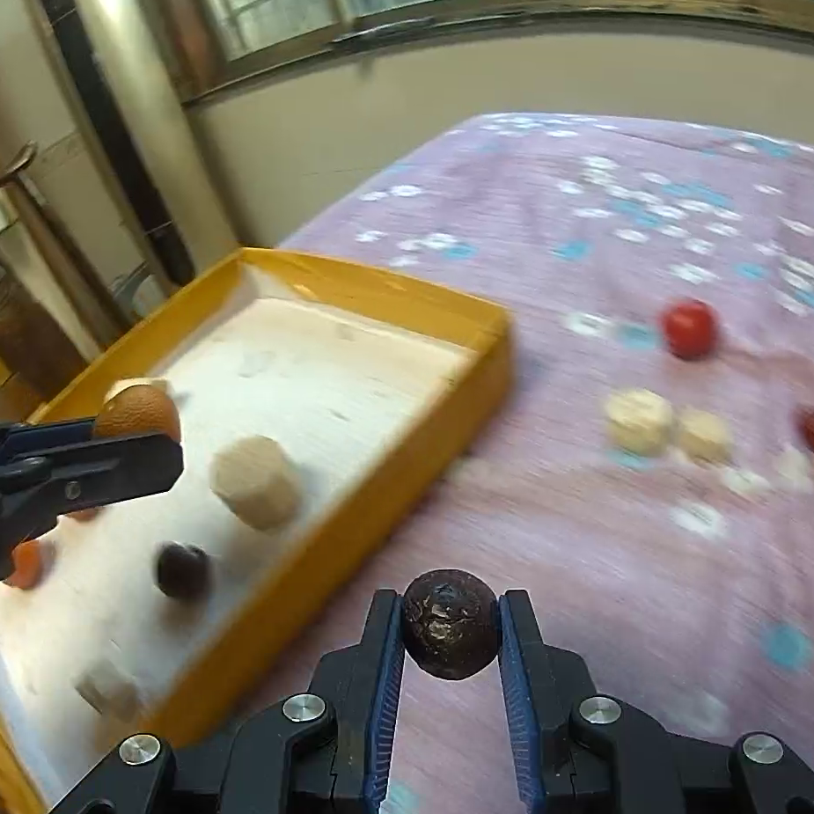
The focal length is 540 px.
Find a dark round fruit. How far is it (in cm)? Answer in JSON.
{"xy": [449, 607], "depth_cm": 11.0}
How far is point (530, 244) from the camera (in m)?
0.36
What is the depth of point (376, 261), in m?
0.39
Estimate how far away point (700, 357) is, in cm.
25.3
